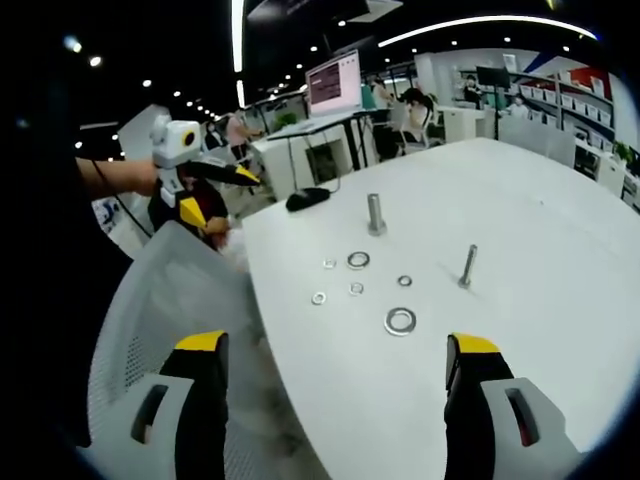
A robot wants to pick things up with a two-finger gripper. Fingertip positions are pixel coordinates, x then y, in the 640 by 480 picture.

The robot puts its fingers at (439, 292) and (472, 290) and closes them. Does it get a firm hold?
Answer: No

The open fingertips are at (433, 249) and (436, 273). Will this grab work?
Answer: No

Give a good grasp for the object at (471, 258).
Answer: [[448, 270], [486, 264]]

